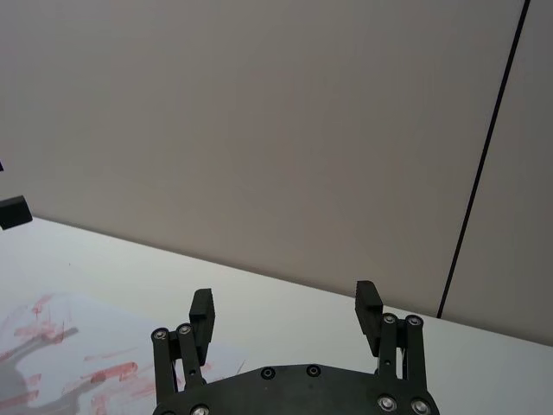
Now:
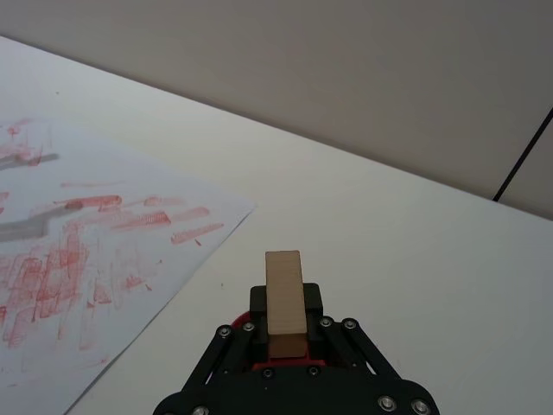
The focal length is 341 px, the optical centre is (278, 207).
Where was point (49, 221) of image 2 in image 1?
[79, 397]
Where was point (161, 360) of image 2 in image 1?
out of view
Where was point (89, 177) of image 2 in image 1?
[107, 347]
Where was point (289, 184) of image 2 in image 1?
[272, 330]
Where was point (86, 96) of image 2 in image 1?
[94, 264]
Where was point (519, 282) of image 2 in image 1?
[463, 394]
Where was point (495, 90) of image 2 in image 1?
[415, 237]
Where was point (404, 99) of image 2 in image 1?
[352, 247]
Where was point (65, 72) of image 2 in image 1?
[72, 241]
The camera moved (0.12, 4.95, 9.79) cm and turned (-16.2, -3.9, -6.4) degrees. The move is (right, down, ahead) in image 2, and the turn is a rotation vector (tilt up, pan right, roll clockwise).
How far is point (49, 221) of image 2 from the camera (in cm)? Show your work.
Same point in image 1: (79, 397)
Lens distortion: small
Corrected for the turn = (79, 397) rotated by (16.2, 3.9, 6.4) degrees = (114, 263)
Disparity in x = 114 - 49 = 65 px
Pixels from centre = 114 - 278 = -164 px
Depth = (focal length · move right - pixels from centre · move ahead) / disparity = (341 · 0.12 - (-164) · 9.79) / 65 = (40.92 - (-1605.56)) / 65 = 1646.48 / 65 = 25.3 cm
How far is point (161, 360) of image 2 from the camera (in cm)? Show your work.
Same point in image 1: out of view, so can't triangulate
Depth ≈ 18.8 cm
